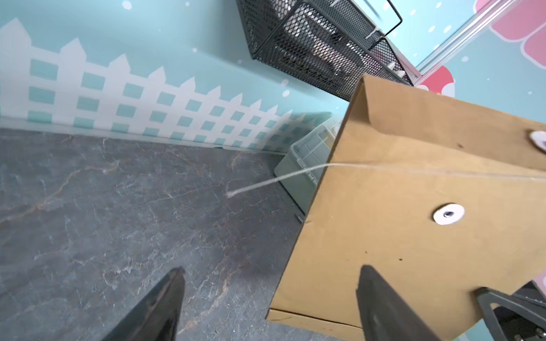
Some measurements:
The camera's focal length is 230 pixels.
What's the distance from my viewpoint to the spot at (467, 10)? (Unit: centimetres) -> 60.3 cm
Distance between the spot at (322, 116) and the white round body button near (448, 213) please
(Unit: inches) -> 23.3 in
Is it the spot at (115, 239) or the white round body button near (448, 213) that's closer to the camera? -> the white round body button near (448, 213)
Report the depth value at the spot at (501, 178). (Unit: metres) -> 0.174 m
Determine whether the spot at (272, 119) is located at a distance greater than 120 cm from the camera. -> no
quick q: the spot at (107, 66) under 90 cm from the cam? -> yes
